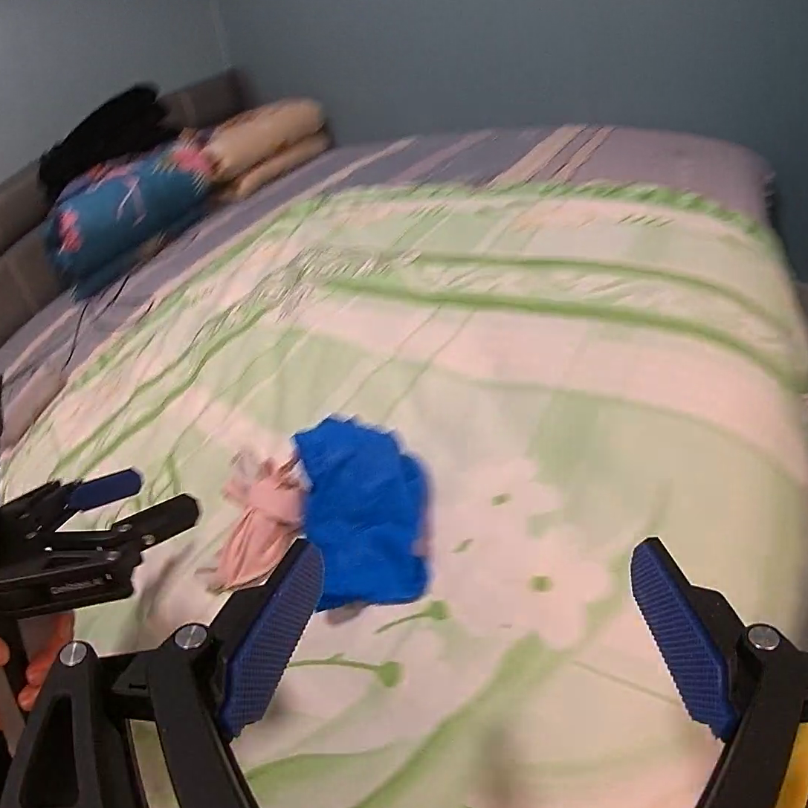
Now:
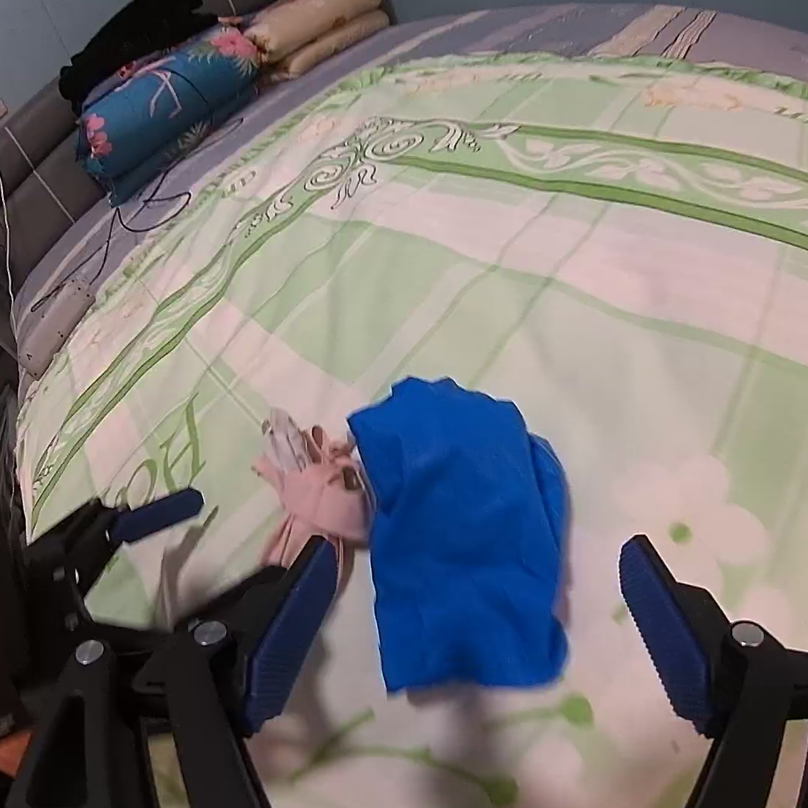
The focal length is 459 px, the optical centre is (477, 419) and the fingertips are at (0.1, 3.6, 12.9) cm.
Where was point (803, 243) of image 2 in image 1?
[610, 317]
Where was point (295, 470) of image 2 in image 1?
[256, 482]
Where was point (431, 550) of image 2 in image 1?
[340, 515]
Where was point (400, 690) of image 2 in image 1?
[319, 613]
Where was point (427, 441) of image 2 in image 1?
[339, 445]
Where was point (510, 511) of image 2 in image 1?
[387, 485]
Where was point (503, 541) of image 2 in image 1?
[383, 506]
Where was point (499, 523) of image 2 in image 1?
[381, 493]
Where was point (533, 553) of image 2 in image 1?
[400, 511]
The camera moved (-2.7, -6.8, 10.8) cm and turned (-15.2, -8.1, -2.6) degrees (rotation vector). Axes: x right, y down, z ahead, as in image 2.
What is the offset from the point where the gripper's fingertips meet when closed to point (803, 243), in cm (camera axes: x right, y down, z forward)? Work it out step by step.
Same point in image 1: (610, 317)
Lens distortion: too large to triangulate
Depth ≈ 21.1 cm
Right of the camera ≈ 19.8 cm
Down from the camera ≈ -10.7 cm
From the fingertips = (right, down, depth) - fingertips = (19.8, -10.7, 21.1) - (0.1, 3.6, 12.9) = (19.7, -14.3, 8.2) cm
Between the fingers? no
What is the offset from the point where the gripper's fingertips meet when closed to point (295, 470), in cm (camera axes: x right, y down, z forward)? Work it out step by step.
Same point in image 1: (256, 482)
Lens distortion: large, but it mostly cancels out here
With the camera's turn undone = (256, 482) rotated by (15.2, 8.1, 2.6) degrees = (332, 351)
Disparity in y = 351 - 470 = -119 px
Pixels from centre = 351 - 419 = -68 px
Depth = (focal length · move down - pixels from centre · move ahead) / disparity = (459 · (-6.8) - (-68) · 10.8) / (-119) = (-3121.2 - (-734.4)) / (-119) = -2386.8 / (-119) = 20.1 cm
Right of the camera ≈ -8.5 cm
Down from the camera ≈ 2.3 cm
From the fingertips = (right, down, depth) - fingertips = (-8.5, 2.3, 20.1) - (0.1, 3.6, 12.9) = (-8.6, -1.3, 7.2) cm
Between the fingers? no
